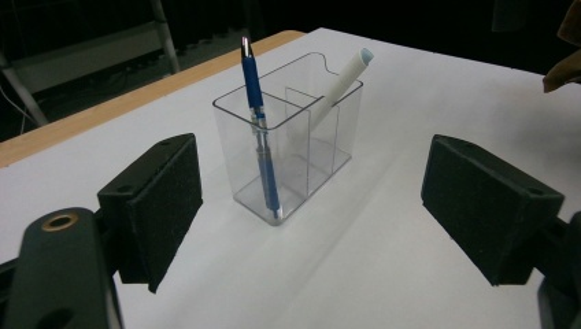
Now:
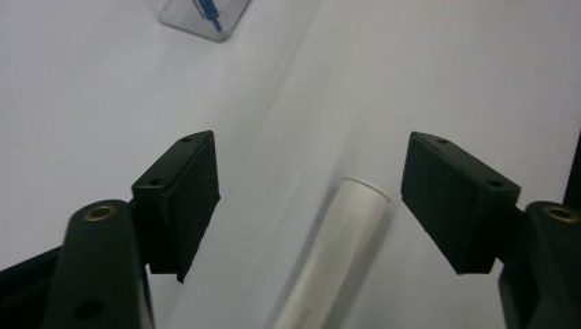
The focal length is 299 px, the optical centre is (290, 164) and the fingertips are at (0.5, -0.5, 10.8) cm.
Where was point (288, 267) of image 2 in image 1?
out of view
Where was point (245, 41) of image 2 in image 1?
[293, 230]
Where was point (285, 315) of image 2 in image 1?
out of view
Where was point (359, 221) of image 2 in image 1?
out of view
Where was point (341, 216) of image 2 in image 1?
out of view
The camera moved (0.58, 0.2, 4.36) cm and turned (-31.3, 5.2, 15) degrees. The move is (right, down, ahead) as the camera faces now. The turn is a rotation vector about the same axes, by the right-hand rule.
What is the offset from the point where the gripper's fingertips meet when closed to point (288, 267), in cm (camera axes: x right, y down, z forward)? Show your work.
Same point in image 1: out of view, so can't triangulate
Depth ~ 15.7 cm
Right of the camera = (x - centre x) * depth / focal length = (288 - 290) * 15.7 / 299 = -0.1 cm
Down from the camera = (y - centre y) * depth / focal length = (267 - 164) * 15.7 / 299 = 5.4 cm
From the fingertips = (right, down, depth) - fingertips = (-0.1, 5.4, 15.7) - (0.5, -0.5, 10.8) = (-0.6, 5.9, 4.9) cm
Would the fingertips close on that exact spot? no
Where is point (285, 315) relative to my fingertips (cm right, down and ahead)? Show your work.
Same point in image 1: out of view, so can't triangulate
Depth ~ 13.2 cm
Right of the camera = (x - centre x) * depth / focal length = (285 - 290) * 13.2 / 299 = -0.2 cm
Down from the camera = (y - centre y) * depth / focal length = (315 - 164) * 13.2 / 299 = 6.7 cm
From the fingertips = (right, down, depth) - fingertips = (-0.2, 6.7, 13.2) - (0.5, -0.5, 10.8) = (-0.7, 7.2, 2.4) cm
Would the fingertips close on that exact spot? no
